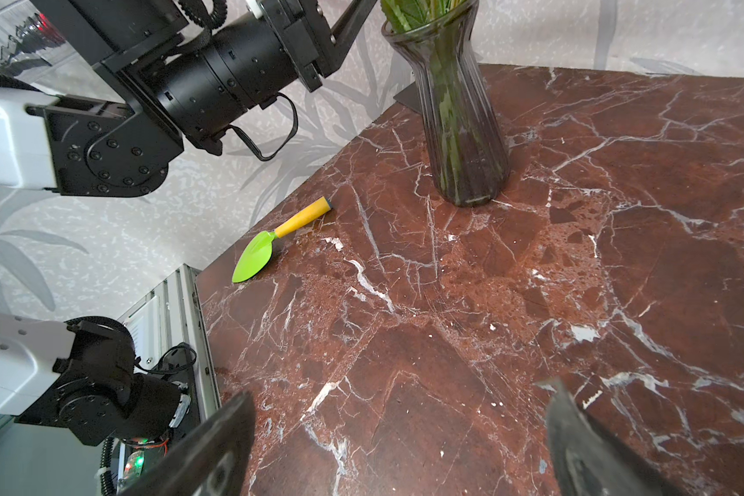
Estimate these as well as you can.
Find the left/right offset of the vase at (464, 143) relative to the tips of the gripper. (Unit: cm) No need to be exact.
Right: 7 centimetres.

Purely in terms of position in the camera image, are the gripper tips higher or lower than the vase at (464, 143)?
Lower.

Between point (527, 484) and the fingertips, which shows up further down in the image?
Point (527, 484).

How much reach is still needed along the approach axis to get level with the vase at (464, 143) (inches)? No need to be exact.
12 inches.

